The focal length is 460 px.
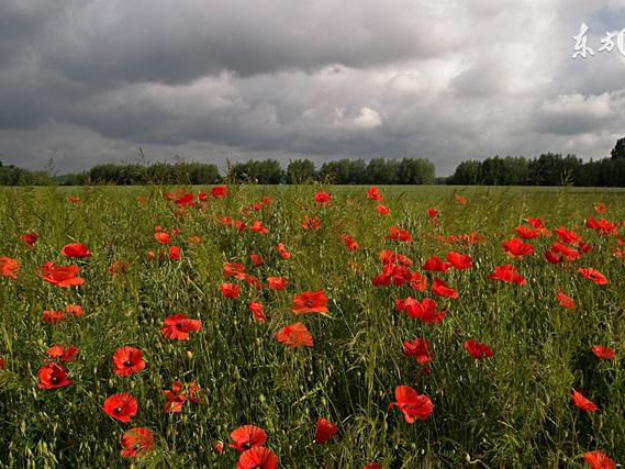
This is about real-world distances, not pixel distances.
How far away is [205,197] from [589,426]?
3.29 metres

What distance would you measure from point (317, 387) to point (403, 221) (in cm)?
255

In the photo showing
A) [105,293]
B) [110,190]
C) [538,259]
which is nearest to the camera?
[105,293]

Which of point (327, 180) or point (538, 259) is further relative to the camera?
point (327, 180)

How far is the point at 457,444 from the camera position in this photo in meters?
1.47

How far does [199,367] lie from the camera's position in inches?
80.3

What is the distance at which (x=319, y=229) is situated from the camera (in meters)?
2.58

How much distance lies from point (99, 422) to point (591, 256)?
129 inches

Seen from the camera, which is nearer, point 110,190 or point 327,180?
point 327,180

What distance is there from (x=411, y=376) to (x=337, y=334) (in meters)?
0.39

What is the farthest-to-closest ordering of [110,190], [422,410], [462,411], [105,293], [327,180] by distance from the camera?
[110,190] → [327,180] → [105,293] → [462,411] → [422,410]

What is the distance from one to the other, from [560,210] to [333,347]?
3632 millimetres

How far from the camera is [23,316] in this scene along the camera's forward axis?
2119 mm

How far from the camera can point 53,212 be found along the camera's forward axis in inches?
123

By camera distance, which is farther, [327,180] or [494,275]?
[327,180]

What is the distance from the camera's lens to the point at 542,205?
15.8 feet

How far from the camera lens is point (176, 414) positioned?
5.80 feet

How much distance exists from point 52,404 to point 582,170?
2134 inches

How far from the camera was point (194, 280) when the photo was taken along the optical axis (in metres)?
2.59

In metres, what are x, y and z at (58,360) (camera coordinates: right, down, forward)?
(-0.89, 0.44, 1.64)

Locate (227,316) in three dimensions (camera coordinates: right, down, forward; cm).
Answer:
(-38, 38, 211)

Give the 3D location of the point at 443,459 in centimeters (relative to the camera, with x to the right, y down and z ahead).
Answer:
(45, 77, 156)

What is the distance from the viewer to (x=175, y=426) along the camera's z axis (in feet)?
5.49
